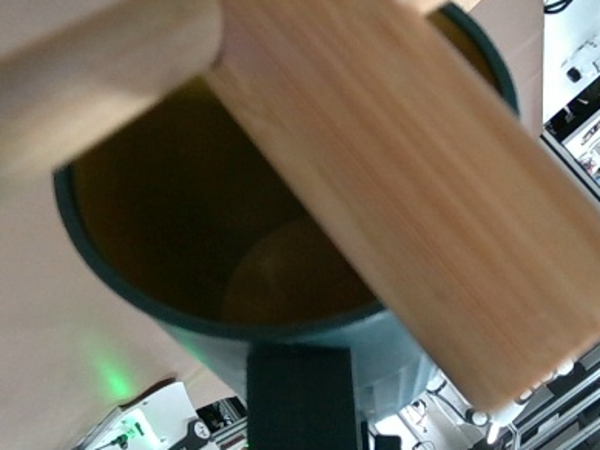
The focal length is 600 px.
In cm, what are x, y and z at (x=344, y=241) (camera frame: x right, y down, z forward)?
(0.7, 0.3, 9.1)

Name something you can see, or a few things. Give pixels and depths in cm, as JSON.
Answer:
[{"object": "round peg", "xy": [47, 104], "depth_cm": 9.5}, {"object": "cup", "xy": [224, 219], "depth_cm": 17.6}]

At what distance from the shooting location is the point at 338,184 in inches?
3.64

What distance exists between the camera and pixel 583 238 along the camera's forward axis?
0.262 ft

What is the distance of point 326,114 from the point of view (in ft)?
0.307

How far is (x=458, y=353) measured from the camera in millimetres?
85

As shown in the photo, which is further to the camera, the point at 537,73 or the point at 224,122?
the point at 537,73

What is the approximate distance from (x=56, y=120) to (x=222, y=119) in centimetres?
5.6

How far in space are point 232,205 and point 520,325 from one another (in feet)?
0.351

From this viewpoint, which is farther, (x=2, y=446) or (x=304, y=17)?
(x=2, y=446)

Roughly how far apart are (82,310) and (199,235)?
1.925 ft

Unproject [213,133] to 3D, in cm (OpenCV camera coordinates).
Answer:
(-2.0, -2.2, 15.0)

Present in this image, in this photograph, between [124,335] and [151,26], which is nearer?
[151,26]

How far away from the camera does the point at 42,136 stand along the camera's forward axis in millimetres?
96

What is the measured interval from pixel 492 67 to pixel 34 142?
0.267 ft

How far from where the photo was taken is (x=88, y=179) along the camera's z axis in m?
0.119

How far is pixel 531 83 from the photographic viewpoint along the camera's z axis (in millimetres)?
1161

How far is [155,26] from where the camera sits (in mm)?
96
